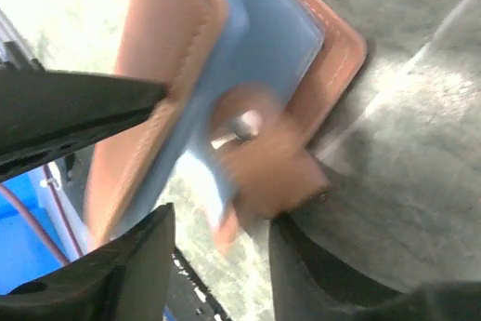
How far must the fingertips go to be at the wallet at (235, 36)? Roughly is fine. 3 inches
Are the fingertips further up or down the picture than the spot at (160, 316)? up
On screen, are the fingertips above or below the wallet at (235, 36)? below
